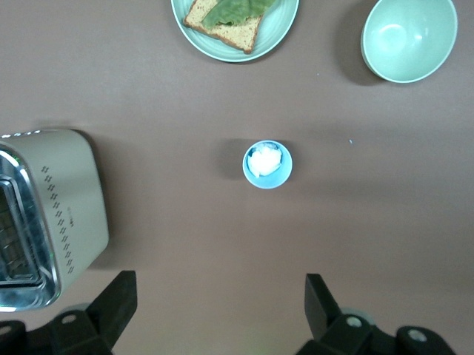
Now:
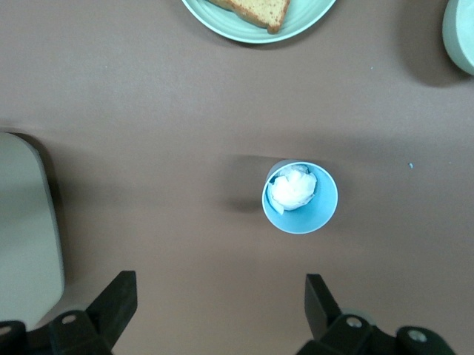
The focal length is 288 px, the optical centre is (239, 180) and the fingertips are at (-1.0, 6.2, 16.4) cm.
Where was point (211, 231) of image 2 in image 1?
[211, 194]
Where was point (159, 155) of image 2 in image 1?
[173, 141]
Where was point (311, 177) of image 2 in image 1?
[277, 151]
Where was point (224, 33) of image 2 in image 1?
[213, 56]
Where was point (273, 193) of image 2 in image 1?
[251, 163]
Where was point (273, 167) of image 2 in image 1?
[252, 146]
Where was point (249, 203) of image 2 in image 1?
[237, 173]
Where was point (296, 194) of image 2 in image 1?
[267, 163]
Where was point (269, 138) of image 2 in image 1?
[248, 126]
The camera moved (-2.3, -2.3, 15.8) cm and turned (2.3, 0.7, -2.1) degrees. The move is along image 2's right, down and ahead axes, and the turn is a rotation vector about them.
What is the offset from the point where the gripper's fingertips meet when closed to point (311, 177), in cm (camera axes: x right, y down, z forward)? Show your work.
In image 1: (277, 151)
Lens distortion: small
With the camera's turn undone = (277, 151) rotated by (-2.3, -0.7, 2.1) degrees = (274, 164)
Shift in x = 274 - 311 = -37 px
Pixels from centre = 274 - 239 = 35 px
Depth = (focal length * move right - pixels from centre * move ahead) / shift = (288 * (-2.3) - 35 * 15.8) / (-37) = (-662.4 - 553) / (-37) = -1215.4 / (-37) = 32.8 cm
Right of the camera = (x - centre x) * depth / focal length = (311 - 239) * 32.8 / 288 = 8.2 cm
Down from the camera = (y - centre y) * depth / focal length = (177 - 180) * 32.8 / 288 = -0.3 cm
From the fingertips = (right, down, depth) - fingertips = (8.2, -0.3, 32.8) - (-1.0, 6.2, 16.4) = (9.2, -6.5, 16.4) cm
Between the fingers? no
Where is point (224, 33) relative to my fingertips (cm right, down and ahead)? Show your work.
In image 1: (213, 56)
Lens distortion: small
With the camera's turn undone = (213, 56) rotated by (-2.3, -0.7, 2.1) degrees = (214, 68)
Shift in y = 68 - 33 = 35 px
Pixels from centre = 68 - 180 = -112 px
Depth = (focal length * move down - pixels from centre * move ahead) / shift = (288 * (-2.3) - (-112) * 15.8) / 35 = (-662.4 - (-1769.6)) / 35 = 1107.2 / 35 = 31.6 cm
Right of the camera: about -1.7 cm
Down from the camera: about -16.3 cm
From the fingertips = (right, down, depth) - fingertips = (-1.7, -16.3, 31.6) - (-1.0, 6.2, 16.4) = (-0.7, -22.5, 15.2) cm
Between the fingers? no
